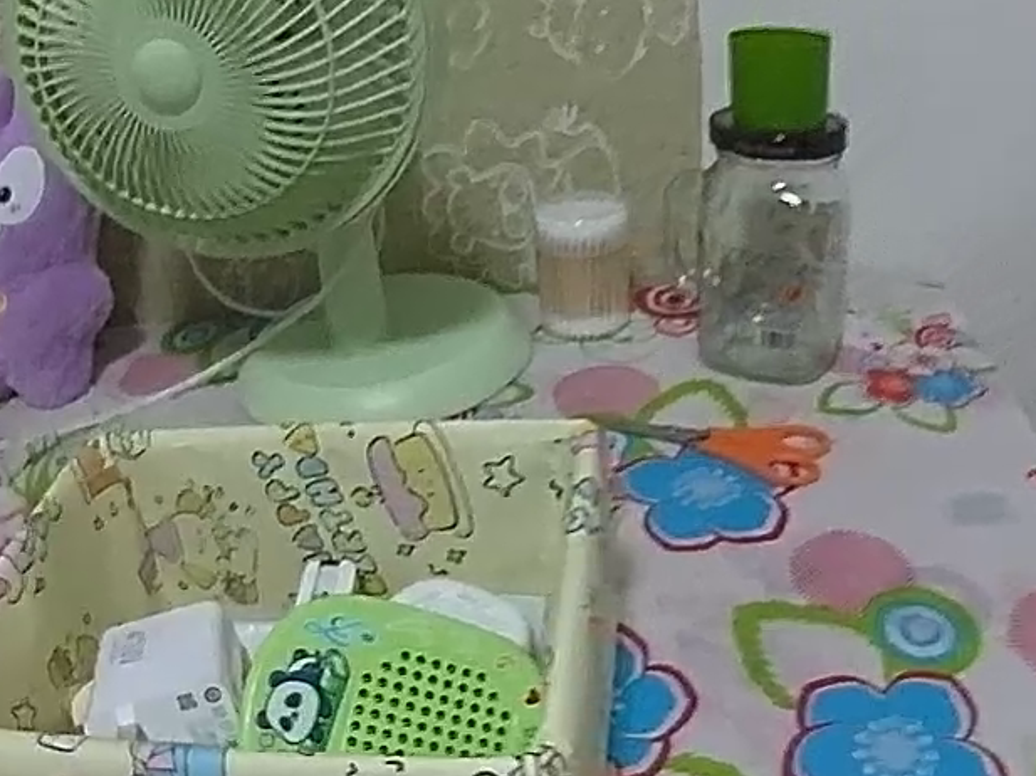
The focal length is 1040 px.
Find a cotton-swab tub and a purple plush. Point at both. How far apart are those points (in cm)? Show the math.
Cotton-swab tub: pixel (581, 266), depth ≈ 58.9 cm
Purple plush: pixel (14, 257), depth ≈ 54.2 cm
Offset across the image ≈ 35.0 cm
Depth offset = 58.9 - 54.2 = 4.7 cm
Total distance = √(offset across the image² + depth offset²) = √(35.0² + 4.7²) = 35.3 cm
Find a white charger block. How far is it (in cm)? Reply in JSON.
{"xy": [168, 676], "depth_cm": 28.4}
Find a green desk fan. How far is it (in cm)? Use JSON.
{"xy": [240, 89], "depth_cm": 38.3}
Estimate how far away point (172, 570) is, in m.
0.388
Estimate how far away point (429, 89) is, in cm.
41.1
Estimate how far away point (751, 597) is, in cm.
42.3
